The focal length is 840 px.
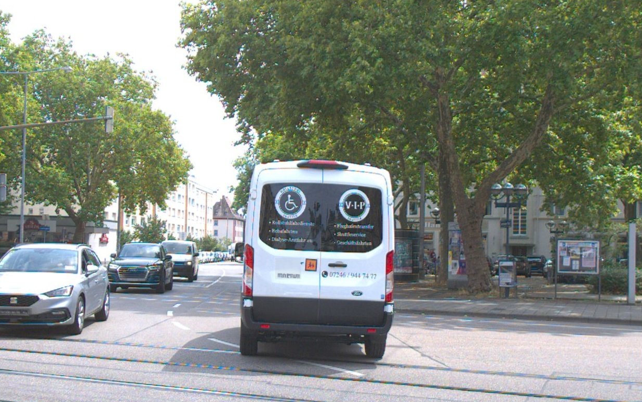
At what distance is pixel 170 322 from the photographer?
54.0 feet

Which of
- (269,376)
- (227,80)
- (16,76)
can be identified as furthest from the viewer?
(16,76)

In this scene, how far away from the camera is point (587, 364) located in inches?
451

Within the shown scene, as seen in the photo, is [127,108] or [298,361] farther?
[127,108]

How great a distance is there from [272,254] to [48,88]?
62372 millimetres

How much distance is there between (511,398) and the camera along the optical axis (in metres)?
8.54

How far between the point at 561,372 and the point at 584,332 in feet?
24.8

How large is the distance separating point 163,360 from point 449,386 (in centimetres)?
377

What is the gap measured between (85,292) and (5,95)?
4048 centimetres

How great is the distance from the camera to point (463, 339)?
14.6 meters

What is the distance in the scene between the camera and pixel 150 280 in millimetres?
27283

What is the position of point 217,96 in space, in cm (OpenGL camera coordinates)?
(-365, 351, -2951)

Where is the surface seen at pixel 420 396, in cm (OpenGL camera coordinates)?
(100, -188, -847)

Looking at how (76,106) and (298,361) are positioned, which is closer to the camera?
(298,361)

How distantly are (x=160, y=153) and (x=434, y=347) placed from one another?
55578mm

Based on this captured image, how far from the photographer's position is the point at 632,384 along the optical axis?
9.62m

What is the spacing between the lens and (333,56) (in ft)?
84.5

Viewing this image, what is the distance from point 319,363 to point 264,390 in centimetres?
211

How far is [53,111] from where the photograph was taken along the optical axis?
66.5 m

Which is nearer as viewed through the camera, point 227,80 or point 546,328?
point 546,328

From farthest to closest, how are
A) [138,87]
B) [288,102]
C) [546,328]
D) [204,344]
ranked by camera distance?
[138,87] → [288,102] → [546,328] → [204,344]

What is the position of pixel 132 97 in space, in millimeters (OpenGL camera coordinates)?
(-17431, 9126, -77260)

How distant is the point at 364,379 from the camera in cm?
958
